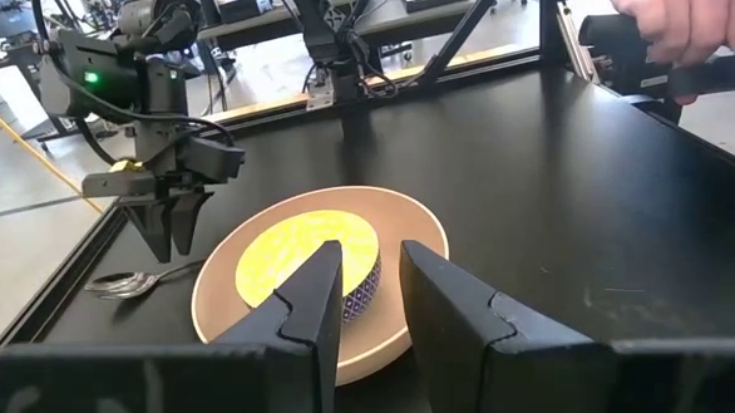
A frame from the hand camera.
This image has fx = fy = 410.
**in the cam frame, jaws up or down toward the silver spoon at (x=126, y=285)**
It has to go down to point at the silver spoon at (x=126, y=285).

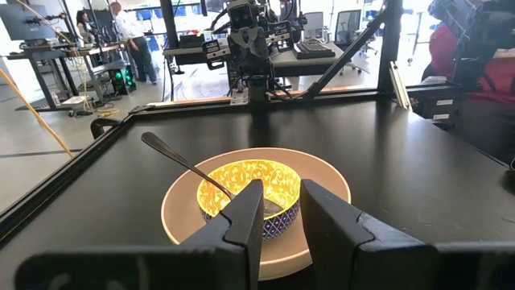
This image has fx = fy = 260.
**in the cam frame, jaws up or down toward the plate at (x=175, y=216)**
It has to go down to point at the plate at (x=175, y=216).

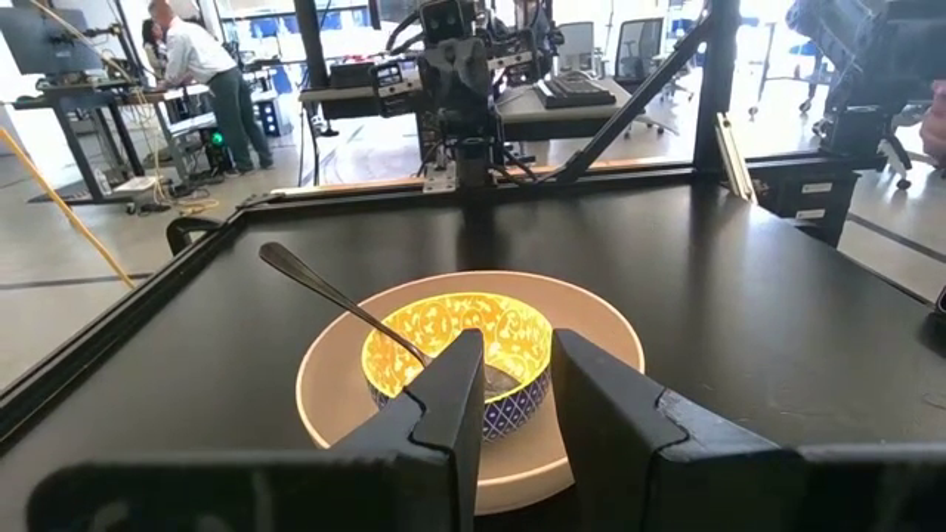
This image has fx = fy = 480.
**in the cam frame, jaws up or down toward the plate at (x=523, y=460)**
It has to go down to point at the plate at (x=523, y=460).

